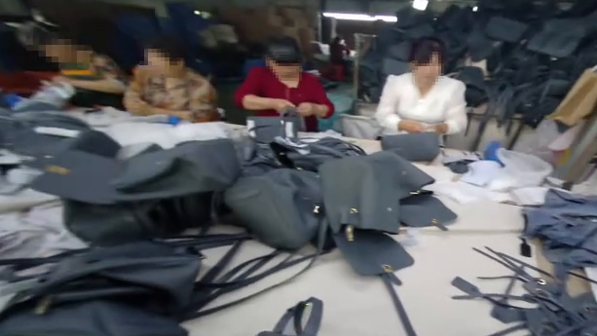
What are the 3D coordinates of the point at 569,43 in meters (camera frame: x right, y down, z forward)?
(1.583, -0.973, 1.633)

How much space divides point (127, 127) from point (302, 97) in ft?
2.97

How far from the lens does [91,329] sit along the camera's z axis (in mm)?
488

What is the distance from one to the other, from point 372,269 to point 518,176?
0.89 m

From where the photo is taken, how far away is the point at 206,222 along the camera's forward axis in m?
0.91

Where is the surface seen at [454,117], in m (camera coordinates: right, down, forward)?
(0.818, -0.353, 1.517)

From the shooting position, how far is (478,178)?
1135 millimetres

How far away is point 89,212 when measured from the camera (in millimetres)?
823

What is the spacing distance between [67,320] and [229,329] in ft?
0.95

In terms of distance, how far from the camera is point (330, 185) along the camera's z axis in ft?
2.61

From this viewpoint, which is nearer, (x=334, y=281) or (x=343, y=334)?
(x=343, y=334)

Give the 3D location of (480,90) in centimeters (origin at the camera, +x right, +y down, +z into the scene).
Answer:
(128.8, -73.3, 205.0)

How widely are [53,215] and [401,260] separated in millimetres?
1008

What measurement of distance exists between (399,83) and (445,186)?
0.83 m

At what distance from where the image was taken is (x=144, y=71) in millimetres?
1898

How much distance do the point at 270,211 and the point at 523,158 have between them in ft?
3.46

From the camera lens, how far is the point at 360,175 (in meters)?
0.77

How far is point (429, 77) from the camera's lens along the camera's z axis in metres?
1.45

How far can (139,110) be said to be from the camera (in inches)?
77.78
